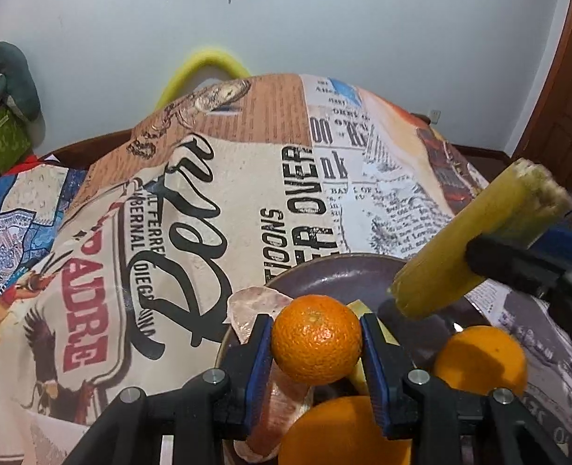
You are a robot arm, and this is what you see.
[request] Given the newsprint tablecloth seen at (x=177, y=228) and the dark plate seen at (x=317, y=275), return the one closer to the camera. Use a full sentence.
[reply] Of the dark plate seen at (x=317, y=275) and the newsprint tablecloth seen at (x=177, y=228), the one nearer the lens is the dark plate.
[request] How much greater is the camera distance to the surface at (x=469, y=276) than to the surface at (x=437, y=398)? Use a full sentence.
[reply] The depth of the surface at (x=469, y=276) exceeds that of the surface at (x=437, y=398) by 5.2 centimetres.
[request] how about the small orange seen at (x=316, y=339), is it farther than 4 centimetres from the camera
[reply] Yep.
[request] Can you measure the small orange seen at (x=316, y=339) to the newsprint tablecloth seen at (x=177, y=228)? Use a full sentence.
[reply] The vector from the small orange seen at (x=316, y=339) to the newsprint tablecloth seen at (x=177, y=228) has a length of 20.3 centimetres.
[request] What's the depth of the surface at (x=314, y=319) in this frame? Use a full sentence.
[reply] Relative to the camera, the surface at (x=314, y=319) sits at a depth of 10.0 centimetres.
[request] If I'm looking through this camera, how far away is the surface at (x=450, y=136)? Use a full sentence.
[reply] The distance between the lens and the surface at (x=450, y=136) is 161.1 centimetres.
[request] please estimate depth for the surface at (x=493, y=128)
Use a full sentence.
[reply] Along the camera's viewing axis, the surface at (x=493, y=128) is 159.3 centimetres out.
